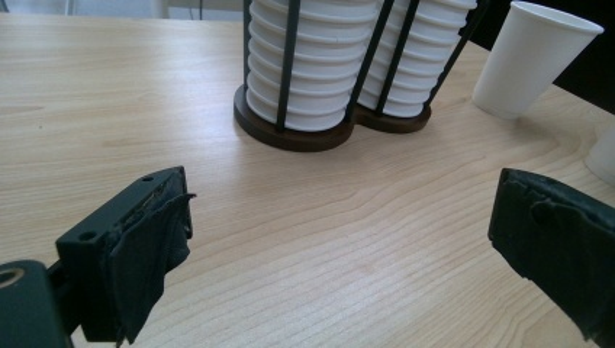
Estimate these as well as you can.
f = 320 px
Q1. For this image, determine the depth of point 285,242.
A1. 18.2 centimetres

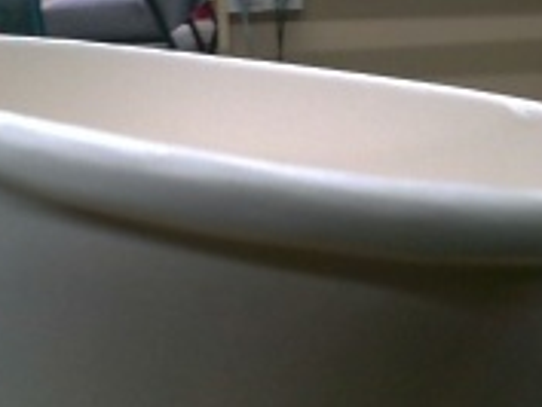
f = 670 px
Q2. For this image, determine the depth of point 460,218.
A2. 4.5 centimetres

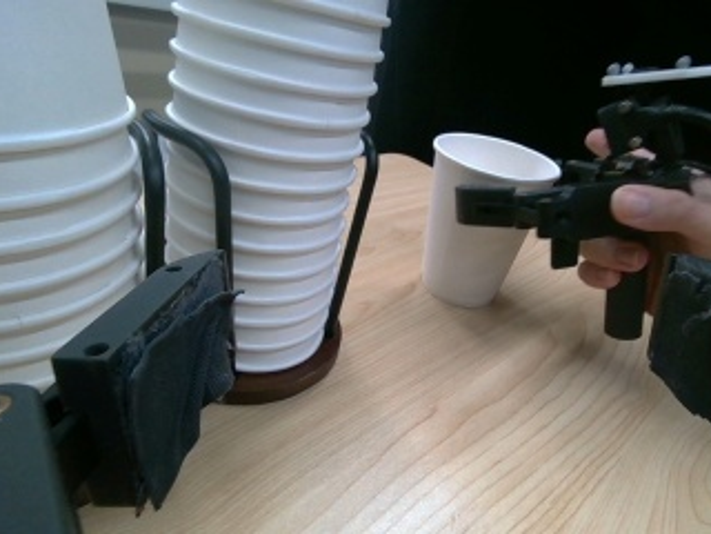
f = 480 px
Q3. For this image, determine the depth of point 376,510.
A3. 20.7 centimetres

